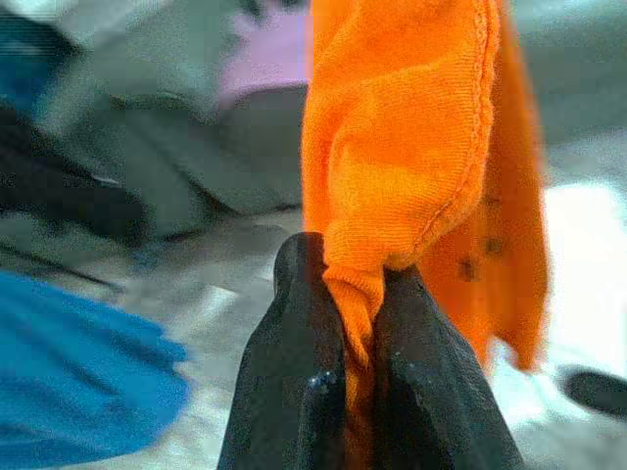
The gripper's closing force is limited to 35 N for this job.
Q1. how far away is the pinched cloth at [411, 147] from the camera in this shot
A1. Depth: 7.1 centimetres.

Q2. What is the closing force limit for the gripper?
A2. The gripper's closing force limit is 35 N.

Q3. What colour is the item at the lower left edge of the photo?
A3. The item at the lower left is blue.

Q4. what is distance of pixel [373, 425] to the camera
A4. It's 6.6 centimetres away.

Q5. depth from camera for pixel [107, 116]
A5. Roughly 86.3 centimetres.

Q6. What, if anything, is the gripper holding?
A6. The gripper is holding a piece of fabric between its fingers.

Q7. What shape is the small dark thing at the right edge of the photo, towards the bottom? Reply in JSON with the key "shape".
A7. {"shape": "oval"}

